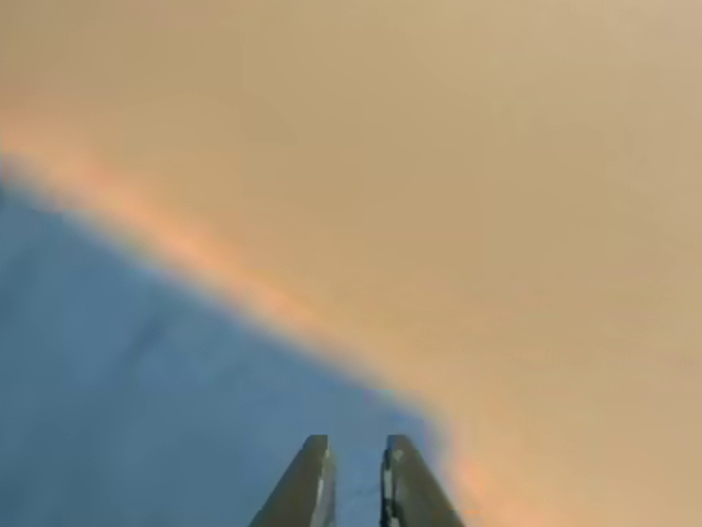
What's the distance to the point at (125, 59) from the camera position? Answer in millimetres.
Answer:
413 millimetres
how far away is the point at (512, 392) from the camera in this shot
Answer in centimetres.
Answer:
46.3 centimetres
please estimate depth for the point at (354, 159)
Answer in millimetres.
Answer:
409 millimetres
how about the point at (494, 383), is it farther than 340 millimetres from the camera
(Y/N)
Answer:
Y
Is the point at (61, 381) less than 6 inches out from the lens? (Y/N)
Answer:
N
